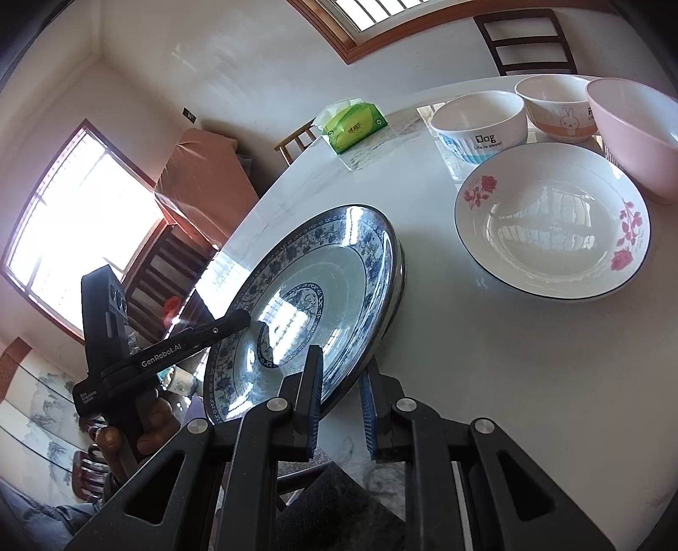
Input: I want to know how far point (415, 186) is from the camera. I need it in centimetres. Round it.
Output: approximately 27cm
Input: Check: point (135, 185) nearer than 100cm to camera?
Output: nope
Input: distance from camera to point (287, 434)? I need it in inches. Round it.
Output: approximately 3in
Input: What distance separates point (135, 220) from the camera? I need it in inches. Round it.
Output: approximately 85in
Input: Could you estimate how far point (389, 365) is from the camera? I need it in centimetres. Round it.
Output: approximately 18cm
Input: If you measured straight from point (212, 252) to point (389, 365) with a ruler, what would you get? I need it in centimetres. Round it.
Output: approximately 264cm
